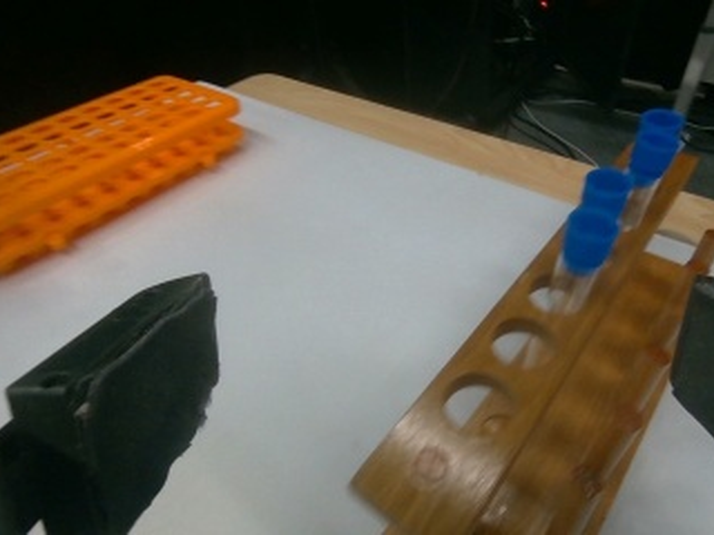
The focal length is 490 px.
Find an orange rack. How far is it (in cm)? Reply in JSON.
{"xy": [27, 188], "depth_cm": 34.6}
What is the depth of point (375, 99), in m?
1.591
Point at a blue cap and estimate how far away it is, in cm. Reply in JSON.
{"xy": [590, 224], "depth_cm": 15.9}
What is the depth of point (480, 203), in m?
0.378
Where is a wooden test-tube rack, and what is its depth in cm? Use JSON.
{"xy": [514, 449], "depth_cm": 14.3}
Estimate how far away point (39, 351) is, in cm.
29.1
